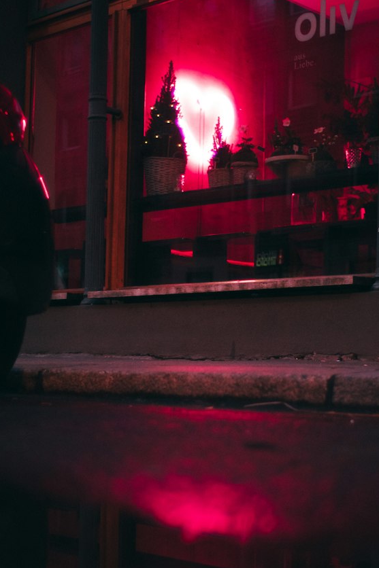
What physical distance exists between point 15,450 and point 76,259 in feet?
21.8

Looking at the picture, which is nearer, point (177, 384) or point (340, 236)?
point (177, 384)

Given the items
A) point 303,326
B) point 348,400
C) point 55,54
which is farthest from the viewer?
point 55,54

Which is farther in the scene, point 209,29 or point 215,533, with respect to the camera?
point 209,29

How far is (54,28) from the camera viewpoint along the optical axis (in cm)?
1022

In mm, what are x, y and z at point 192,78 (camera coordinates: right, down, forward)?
(24, -1822, 9320)

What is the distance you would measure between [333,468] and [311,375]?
186cm

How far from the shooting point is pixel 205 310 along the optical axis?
25.9 ft

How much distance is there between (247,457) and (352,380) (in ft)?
5.24

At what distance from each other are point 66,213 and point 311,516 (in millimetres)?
7955

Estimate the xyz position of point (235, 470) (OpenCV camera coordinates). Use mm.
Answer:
(124, 506, 2775)

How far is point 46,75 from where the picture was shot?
10.3 meters

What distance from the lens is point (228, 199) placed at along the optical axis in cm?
878

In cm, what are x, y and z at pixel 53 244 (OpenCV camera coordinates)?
(-56, -16, 430)

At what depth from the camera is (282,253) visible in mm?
8077

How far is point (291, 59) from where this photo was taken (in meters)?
8.47

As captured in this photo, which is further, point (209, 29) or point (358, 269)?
point (209, 29)

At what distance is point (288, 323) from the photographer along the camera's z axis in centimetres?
731

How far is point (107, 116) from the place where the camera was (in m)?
9.37

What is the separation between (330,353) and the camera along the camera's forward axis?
699 cm

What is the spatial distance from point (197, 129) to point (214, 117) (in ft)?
0.61

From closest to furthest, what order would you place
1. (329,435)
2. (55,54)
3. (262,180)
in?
(329,435) < (262,180) < (55,54)

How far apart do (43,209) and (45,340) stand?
488 cm
